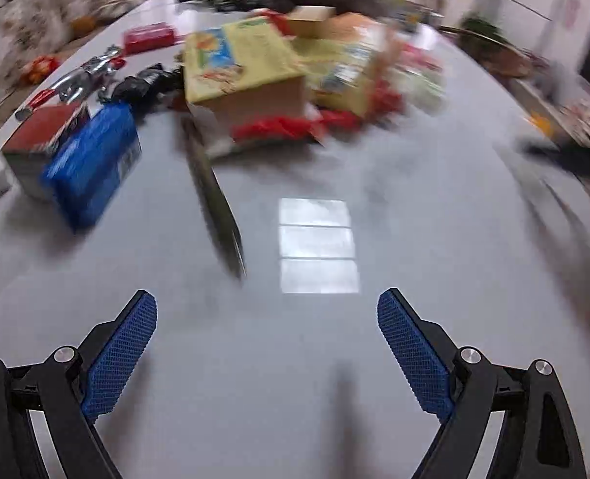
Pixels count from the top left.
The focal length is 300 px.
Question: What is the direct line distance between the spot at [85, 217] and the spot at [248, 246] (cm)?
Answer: Approximately 9.6cm.

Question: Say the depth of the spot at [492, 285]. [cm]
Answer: Approximately 17.1cm.

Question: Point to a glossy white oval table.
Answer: [291, 385]

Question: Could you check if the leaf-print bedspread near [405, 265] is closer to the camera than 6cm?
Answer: This image doesn't seem to have a leaf-print bedspread in it.

